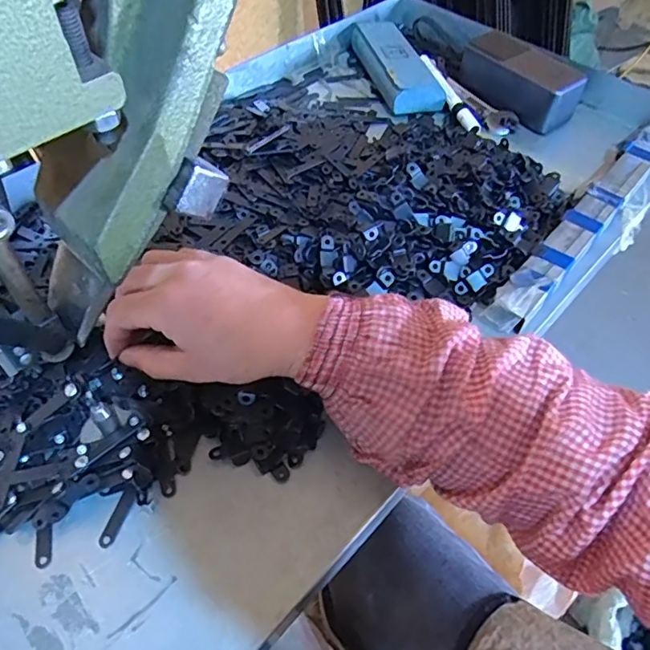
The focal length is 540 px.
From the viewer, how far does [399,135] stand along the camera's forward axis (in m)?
0.548

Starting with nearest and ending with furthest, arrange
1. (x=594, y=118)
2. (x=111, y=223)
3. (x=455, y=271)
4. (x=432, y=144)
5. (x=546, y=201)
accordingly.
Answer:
(x=111, y=223), (x=455, y=271), (x=546, y=201), (x=432, y=144), (x=594, y=118)

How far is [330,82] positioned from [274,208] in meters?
0.256

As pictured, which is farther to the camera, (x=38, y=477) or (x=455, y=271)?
(x=455, y=271)

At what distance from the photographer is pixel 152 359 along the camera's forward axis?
0.337 meters

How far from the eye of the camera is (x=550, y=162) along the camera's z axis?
21.81 inches

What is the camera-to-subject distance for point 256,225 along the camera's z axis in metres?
0.441

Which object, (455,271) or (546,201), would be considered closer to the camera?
(455,271)

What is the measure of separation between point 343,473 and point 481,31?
552 mm

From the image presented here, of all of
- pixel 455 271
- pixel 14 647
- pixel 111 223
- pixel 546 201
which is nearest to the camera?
pixel 111 223

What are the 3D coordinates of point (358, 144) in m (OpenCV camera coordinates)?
(0.032, -0.175, 0.528)

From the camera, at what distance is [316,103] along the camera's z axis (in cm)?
59.0

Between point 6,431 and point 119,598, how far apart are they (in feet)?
0.429

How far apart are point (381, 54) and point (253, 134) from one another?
0.649 ft

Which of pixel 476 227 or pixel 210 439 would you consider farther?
pixel 476 227

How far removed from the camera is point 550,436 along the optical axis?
29.5cm

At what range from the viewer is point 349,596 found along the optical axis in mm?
524

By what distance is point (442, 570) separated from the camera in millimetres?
489

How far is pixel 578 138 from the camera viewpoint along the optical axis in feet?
1.879

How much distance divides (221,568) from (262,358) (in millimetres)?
121

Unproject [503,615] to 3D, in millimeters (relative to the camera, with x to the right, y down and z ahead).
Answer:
(152, 248, 462)

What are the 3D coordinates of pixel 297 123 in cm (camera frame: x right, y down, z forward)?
(-2.7, -19.6, 52.8)

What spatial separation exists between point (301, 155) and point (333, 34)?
9.31 inches
